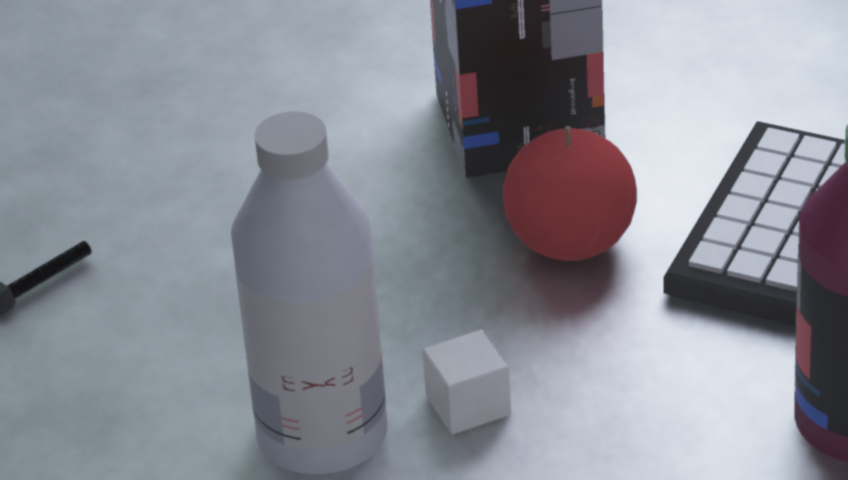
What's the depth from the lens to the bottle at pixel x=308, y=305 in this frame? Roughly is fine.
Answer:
1.3 m
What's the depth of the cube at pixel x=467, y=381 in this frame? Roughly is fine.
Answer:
1.3 m
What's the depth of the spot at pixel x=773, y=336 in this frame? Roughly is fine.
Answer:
1.4 m
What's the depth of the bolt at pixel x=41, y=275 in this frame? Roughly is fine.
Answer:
1.4 m
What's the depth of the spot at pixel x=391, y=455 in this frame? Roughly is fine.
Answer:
1.3 m
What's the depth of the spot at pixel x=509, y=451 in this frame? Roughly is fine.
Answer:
1.3 m
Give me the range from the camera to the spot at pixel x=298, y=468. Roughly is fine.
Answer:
1.3 m
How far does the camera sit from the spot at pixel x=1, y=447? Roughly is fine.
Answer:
1.3 m
